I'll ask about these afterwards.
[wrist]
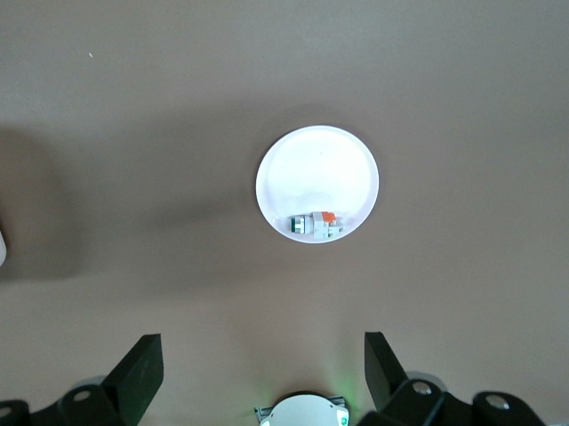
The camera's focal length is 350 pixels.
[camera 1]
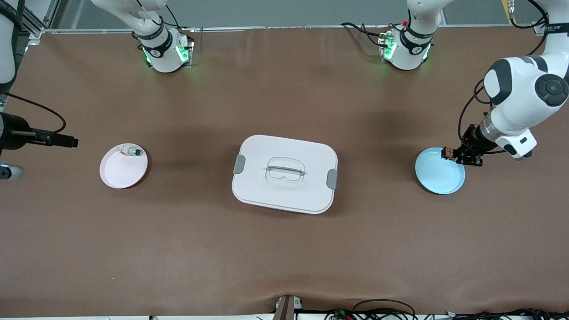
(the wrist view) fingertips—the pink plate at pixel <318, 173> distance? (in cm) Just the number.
38.8

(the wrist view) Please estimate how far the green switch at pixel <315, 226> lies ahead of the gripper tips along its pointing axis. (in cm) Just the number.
36.3

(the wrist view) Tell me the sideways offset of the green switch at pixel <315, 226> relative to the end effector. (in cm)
right: 5.8

